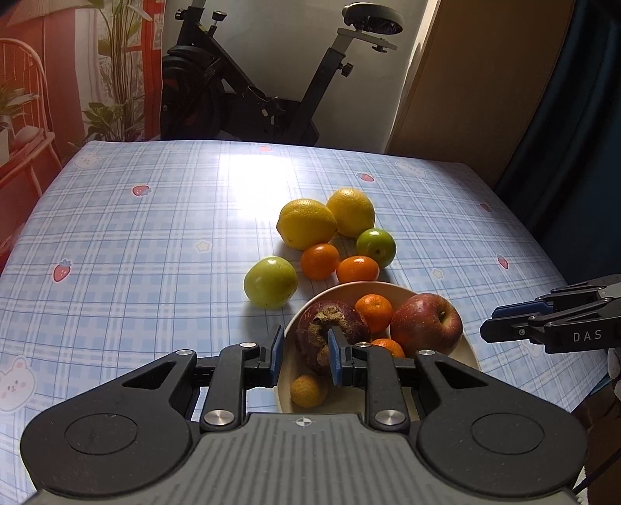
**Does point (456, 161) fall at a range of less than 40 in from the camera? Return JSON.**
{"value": true}

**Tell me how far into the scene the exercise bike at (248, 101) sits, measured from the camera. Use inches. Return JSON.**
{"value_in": 31.5}

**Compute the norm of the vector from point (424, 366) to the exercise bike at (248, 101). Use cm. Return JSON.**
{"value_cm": 92.2}

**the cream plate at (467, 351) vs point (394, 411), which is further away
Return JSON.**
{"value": "cream plate at (467, 351)"}

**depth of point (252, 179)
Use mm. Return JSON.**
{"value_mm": 390}

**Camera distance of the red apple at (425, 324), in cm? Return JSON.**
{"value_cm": 21.2}

